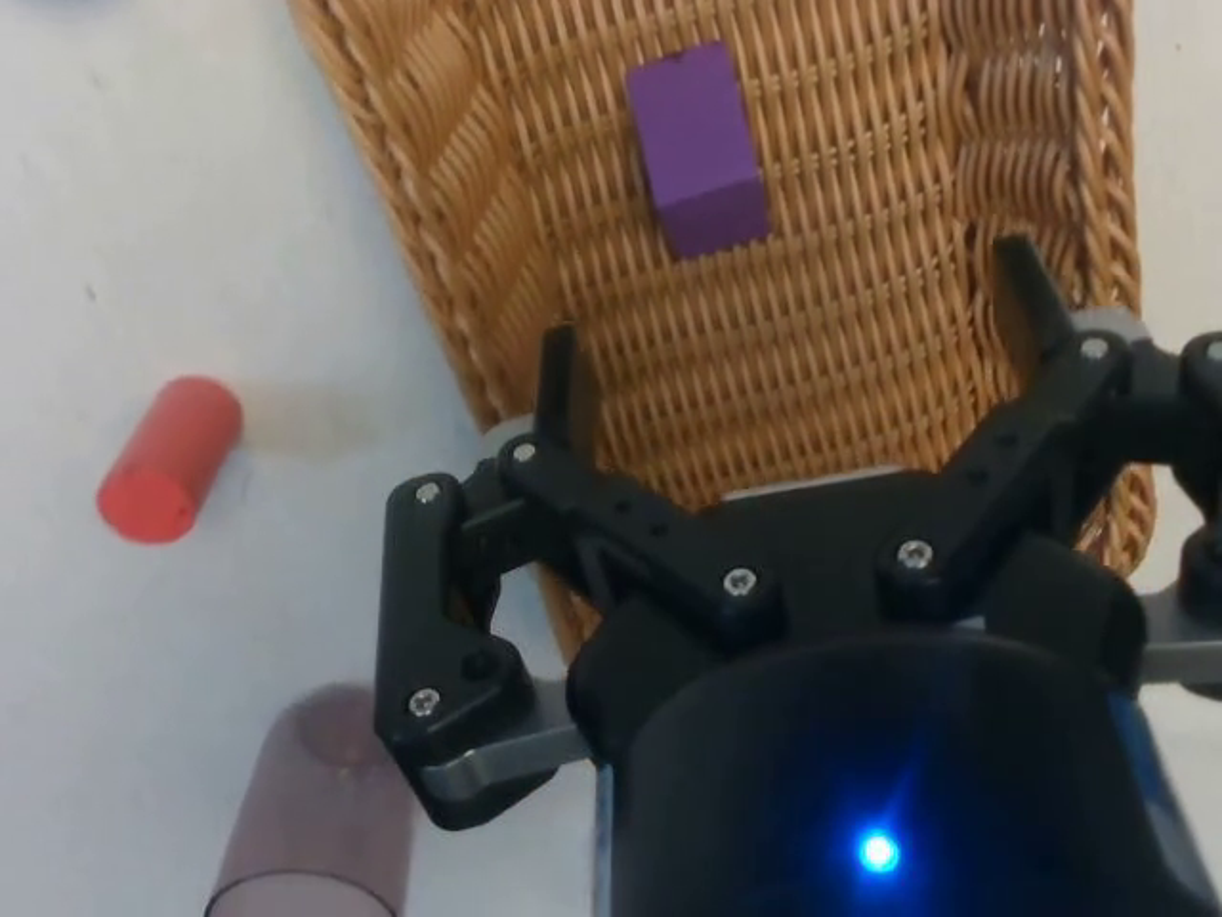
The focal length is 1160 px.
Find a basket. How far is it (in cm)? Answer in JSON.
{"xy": [923, 132], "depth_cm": 35.4}
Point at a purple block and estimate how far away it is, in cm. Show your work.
Pixel: (684, 96)
Opposite edges: (674, 57), (723, 249)
Size in pixels = √((723 - 674)² + (249 - 57)²) = 198 px
True size ≈ 6.0 cm
Depth = focal length × true size / size in pixels = 1160 × 6.0 / 198 = 35.2 cm
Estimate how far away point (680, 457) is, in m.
0.413
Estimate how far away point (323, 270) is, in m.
0.386
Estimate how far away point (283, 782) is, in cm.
44.1
